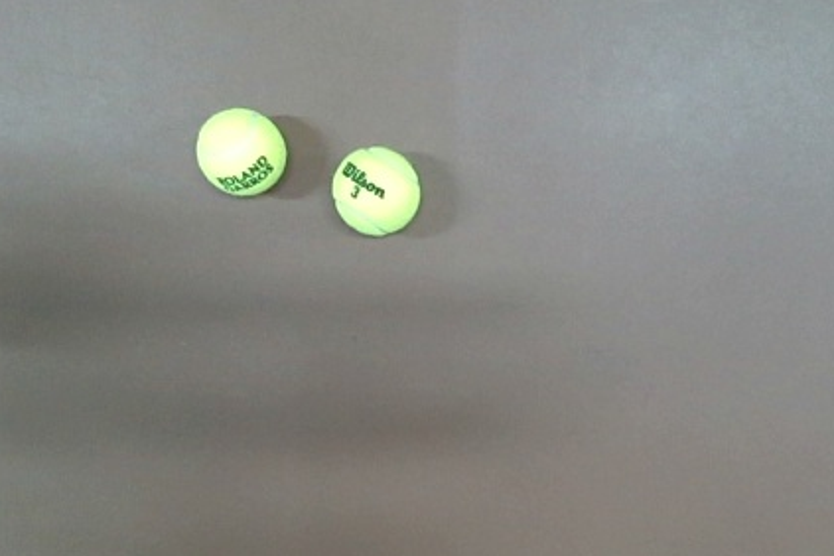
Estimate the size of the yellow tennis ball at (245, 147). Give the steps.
True size ≈ 6.7 cm
Opposite edges: (211, 182), (271, 122)
Apparent size = √((271 - 211)² + (182 - 122)²) = 85 px
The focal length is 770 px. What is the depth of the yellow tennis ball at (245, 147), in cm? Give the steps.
Distance from the camera = focal length · true size / apparent size = 770 · 6.7 / 85 = 60.7 cm
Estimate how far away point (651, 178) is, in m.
0.622
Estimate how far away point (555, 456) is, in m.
0.687
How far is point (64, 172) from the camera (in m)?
0.662
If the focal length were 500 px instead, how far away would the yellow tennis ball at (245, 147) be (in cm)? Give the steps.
Distance from the camera = focal length · true size / apparent size = 500 · 6.7 / 85 = 39.4 cm
